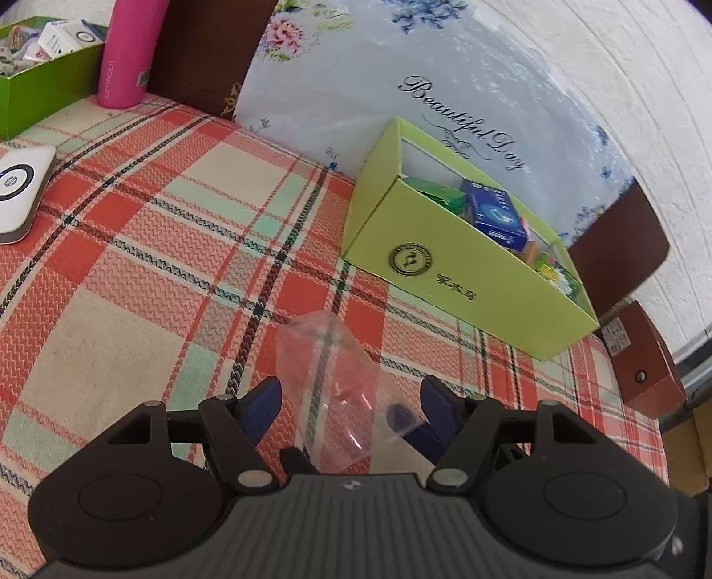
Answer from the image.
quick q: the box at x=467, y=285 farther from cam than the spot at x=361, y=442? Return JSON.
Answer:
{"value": true}
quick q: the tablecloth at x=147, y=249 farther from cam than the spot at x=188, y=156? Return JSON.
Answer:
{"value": false}
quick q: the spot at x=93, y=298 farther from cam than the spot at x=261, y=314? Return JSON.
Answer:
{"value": false}
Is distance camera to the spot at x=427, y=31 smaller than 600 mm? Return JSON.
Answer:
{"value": true}
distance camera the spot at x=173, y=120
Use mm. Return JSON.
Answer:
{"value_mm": 277}
